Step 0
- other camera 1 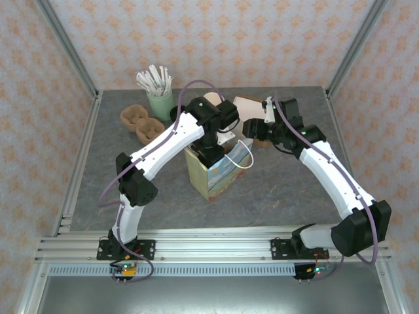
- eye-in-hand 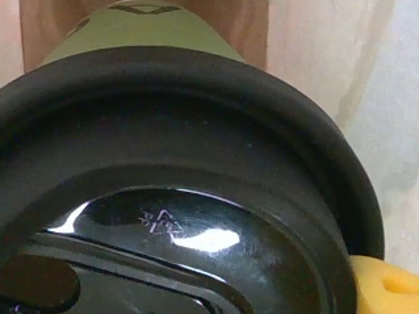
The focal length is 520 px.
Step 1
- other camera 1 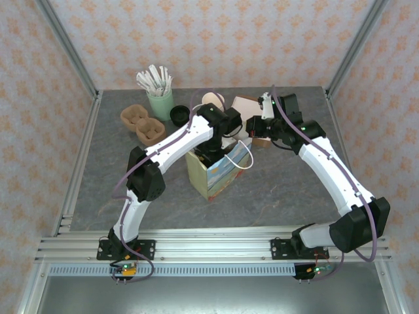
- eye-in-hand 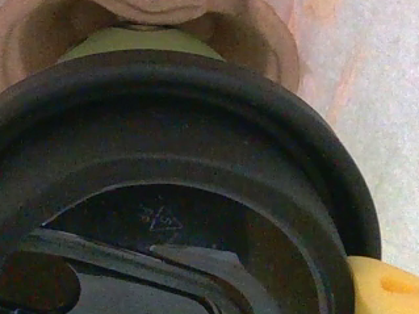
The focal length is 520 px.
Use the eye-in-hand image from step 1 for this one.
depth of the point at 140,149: 67 mm.
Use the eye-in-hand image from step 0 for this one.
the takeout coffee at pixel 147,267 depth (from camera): 79 mm.
